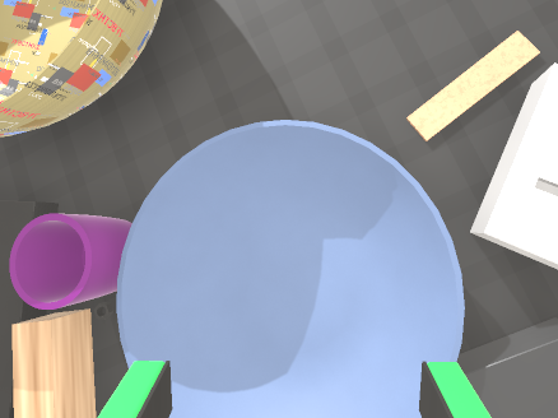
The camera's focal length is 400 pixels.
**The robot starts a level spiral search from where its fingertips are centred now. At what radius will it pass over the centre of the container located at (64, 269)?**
Approx. 146 millimetres

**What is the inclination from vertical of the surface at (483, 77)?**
Approx. 90°

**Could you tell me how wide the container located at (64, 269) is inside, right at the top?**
Approx. 43 millimetres

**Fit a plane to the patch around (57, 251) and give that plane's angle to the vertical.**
Approx. 2°

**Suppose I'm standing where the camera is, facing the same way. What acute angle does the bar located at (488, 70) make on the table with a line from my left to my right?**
Approx. 37°

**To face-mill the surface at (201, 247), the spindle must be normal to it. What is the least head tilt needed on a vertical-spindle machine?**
Approx. 29°

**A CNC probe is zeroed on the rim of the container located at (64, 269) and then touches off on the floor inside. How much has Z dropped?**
Approx. 48 millimetres

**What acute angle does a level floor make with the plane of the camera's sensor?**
Approx. 14°

